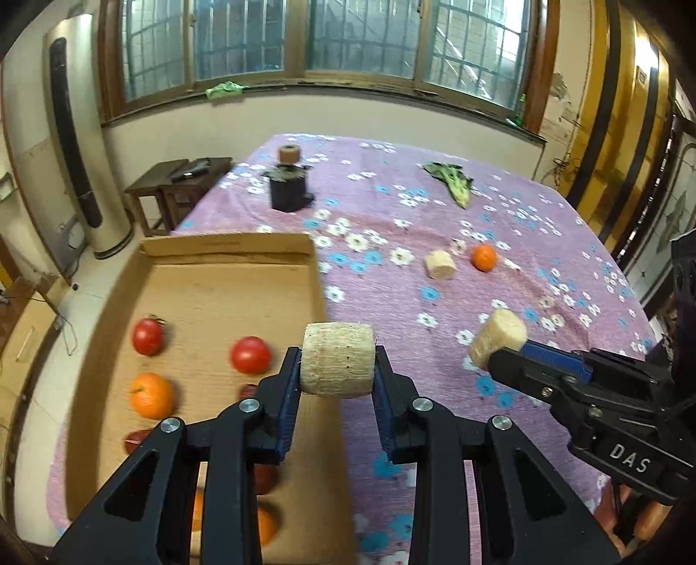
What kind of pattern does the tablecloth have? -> White and blue flowers
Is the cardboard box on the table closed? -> No, it's open.
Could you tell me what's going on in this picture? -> A black gripper holds a pale cylindrical chunk above a table, beside an open cardboard box with fruit and vegetables in it, while a second gripper at the right holds another pale chunk.
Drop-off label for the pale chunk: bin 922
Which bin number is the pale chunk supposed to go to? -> Bin 922
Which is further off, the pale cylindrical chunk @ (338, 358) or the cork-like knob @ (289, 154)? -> the cork-like knob
